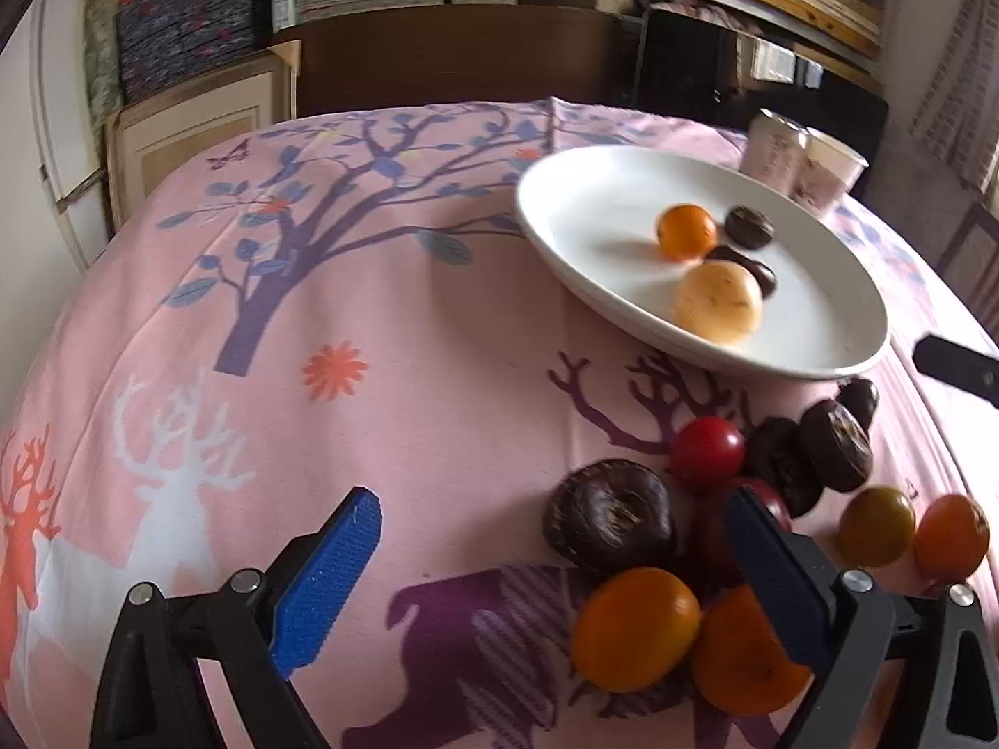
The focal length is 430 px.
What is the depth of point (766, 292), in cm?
20.8
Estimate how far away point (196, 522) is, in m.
0.120
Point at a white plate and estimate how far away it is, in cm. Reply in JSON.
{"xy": [590, 206], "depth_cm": 28.7}
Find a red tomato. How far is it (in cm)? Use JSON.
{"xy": [709, 448], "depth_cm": 14.7}
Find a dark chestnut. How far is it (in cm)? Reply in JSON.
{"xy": [609, 517], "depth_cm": 13.0}
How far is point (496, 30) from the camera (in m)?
0.795
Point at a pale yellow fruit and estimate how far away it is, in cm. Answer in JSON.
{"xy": [717, 303], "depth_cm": 18.4}
